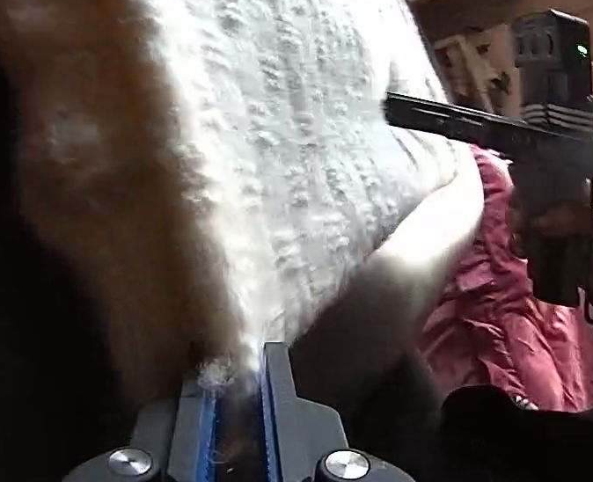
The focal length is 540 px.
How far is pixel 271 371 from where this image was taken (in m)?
0.109

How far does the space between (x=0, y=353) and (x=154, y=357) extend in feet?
0.116

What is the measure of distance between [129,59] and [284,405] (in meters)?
0.081

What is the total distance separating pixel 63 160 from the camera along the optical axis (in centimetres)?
11.0

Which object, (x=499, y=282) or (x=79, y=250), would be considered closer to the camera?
(x=79, y=250)

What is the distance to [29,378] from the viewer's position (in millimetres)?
111

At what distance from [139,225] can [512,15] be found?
3.025 metres

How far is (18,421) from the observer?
105mm

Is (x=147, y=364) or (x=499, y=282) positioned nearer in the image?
(x=147, y=364)

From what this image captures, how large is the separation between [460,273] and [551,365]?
293 mm

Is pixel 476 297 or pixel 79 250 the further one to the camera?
pixel 476 297

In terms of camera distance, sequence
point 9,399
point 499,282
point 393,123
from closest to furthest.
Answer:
point 9,399
point 393,123
point 499,282

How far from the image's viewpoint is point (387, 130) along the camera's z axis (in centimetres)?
28.8

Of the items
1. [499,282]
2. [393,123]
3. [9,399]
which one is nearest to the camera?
[9,399]

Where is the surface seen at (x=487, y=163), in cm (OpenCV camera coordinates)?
(41.1, -16.0, 109.9)

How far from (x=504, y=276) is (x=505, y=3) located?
2.128m

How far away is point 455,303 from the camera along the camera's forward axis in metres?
1.139

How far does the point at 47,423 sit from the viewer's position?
0.112 meters

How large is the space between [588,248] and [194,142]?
34.7cm

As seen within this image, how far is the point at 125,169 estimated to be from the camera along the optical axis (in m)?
0.114

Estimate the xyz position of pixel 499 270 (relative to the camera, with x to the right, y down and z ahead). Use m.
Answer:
(0.439, 0.066, 1.113)

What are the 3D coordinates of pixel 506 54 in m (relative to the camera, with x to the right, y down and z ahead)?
(1.136, -0.964, 2.611)

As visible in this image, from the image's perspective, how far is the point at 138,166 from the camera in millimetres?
115
